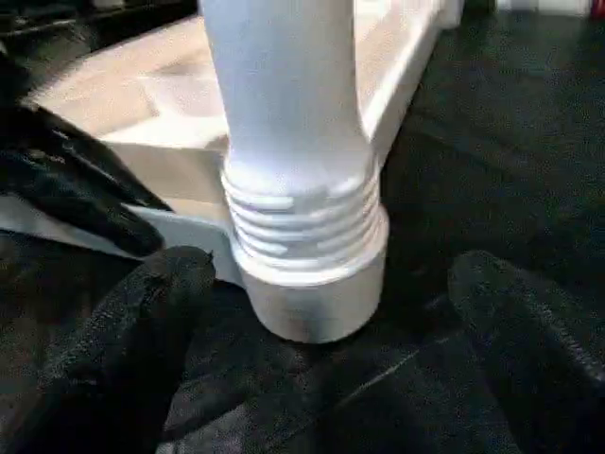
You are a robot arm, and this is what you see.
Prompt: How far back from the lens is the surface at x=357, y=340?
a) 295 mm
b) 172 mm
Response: b) 172 mm

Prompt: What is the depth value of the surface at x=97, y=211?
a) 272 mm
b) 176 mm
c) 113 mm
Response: b) 176 mm

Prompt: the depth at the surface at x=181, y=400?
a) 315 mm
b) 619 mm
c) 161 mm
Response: c) 161 mm

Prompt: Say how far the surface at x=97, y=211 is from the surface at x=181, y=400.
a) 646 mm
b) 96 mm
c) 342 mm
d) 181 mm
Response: b) 96 mm

